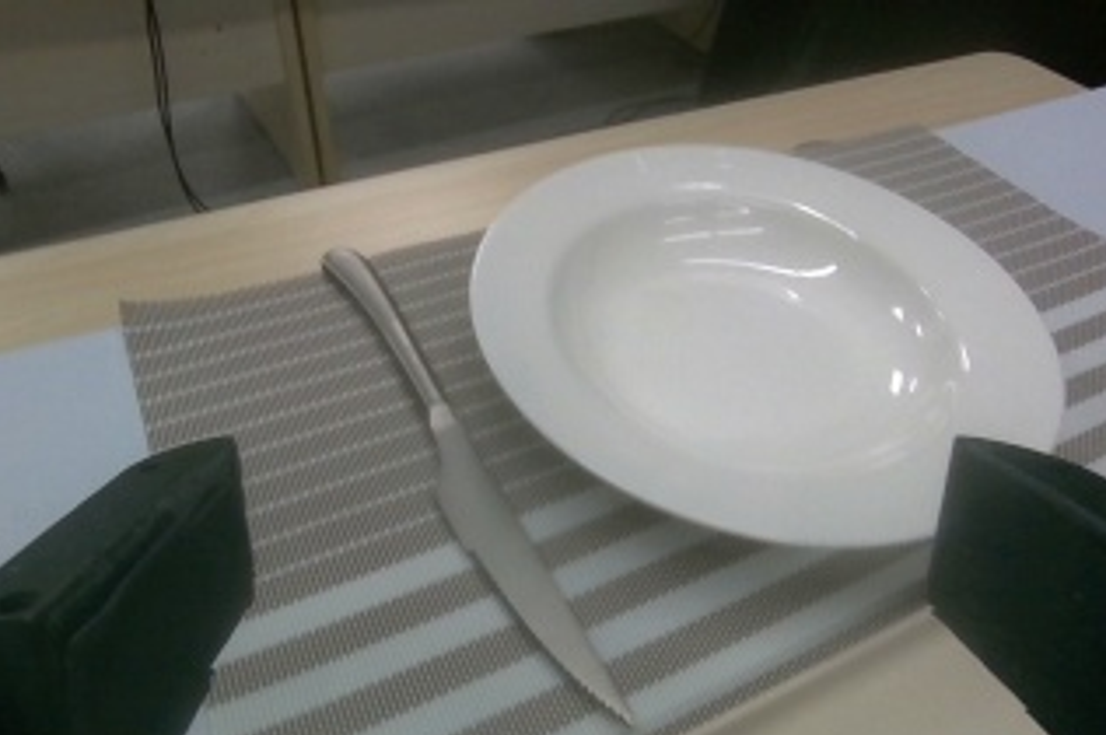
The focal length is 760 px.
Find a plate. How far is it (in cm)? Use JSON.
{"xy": [754, 334], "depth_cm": 31.0}
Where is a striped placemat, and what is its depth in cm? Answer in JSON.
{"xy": [400, 726], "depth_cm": 20.7}
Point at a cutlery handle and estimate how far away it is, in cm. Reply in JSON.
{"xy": [348, 271], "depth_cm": 32.3}
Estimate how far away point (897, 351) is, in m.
0.29
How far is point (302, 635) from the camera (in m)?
0.22
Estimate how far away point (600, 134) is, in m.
0.46
